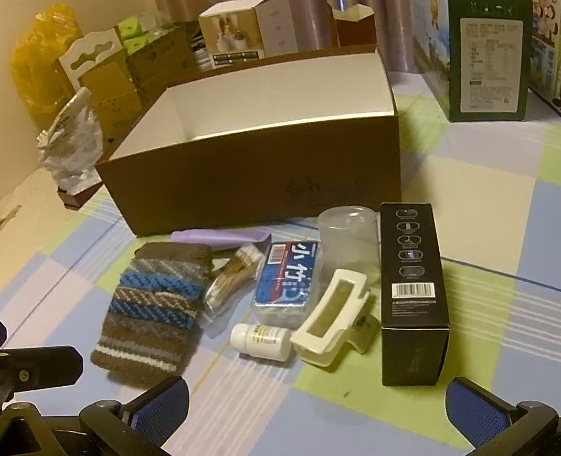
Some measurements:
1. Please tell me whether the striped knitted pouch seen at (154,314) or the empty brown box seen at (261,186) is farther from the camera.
That would be the empty brown box.
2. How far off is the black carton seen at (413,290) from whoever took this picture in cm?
Estimated at 24.4 cm.
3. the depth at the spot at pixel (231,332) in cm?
That's 31.9 cm.
